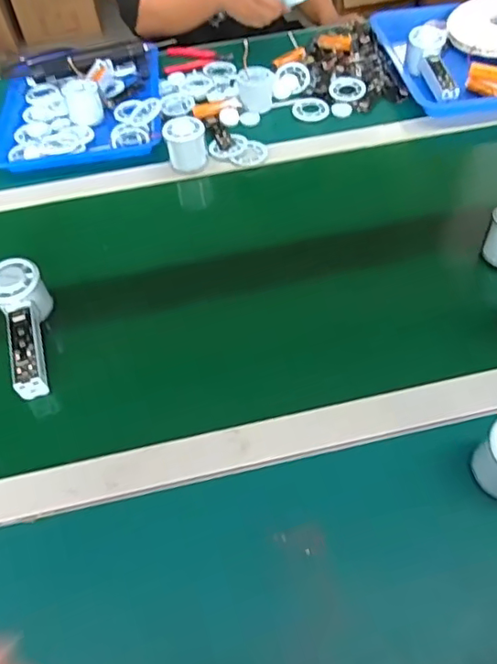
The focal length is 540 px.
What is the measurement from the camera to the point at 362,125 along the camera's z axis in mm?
818

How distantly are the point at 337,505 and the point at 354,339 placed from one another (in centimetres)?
19.1

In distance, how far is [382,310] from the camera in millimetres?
578

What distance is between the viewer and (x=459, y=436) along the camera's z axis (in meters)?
0.482

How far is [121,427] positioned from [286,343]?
0.654ft

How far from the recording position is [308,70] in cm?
88.5

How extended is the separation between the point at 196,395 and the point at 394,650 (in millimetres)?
303

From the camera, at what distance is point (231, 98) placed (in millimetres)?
851

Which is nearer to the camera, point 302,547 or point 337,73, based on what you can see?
point 302,547

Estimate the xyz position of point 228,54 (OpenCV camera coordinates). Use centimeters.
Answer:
(-3.7, -51.1, 96.1)

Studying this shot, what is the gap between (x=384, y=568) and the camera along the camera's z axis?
446 millimetres

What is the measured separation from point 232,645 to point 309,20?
125.4cm

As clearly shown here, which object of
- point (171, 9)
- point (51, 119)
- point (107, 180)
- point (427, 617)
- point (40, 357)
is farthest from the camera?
point (171, 9)

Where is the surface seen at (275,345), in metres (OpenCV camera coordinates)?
(0.032, 0.015, 0.618)

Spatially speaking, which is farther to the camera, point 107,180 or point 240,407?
point 107,180

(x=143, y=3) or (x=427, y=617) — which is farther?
(x=143, y=3)

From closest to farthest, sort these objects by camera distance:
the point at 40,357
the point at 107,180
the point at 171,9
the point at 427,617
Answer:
the point at 427,617 → the point at 40,357 → the point at 107,180 → the point at 171,9

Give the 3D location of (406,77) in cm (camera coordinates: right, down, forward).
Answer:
(26.2, -42.0, 85.8)

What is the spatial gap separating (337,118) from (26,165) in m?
0.476

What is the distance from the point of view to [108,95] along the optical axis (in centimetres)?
90.5

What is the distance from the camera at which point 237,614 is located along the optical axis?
418 millimetres

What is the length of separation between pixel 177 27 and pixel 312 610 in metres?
1.008

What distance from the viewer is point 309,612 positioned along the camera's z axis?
428mm
